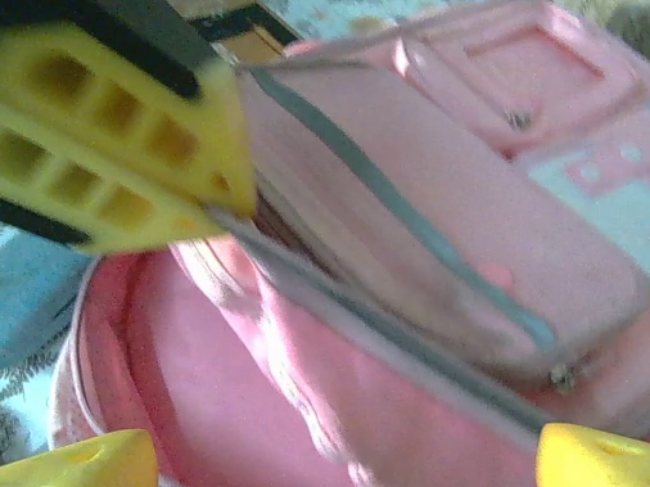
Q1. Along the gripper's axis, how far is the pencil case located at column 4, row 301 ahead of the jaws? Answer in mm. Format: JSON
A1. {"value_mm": 172}

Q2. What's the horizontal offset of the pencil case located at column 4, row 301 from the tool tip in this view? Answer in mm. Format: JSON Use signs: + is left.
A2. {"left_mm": 187}

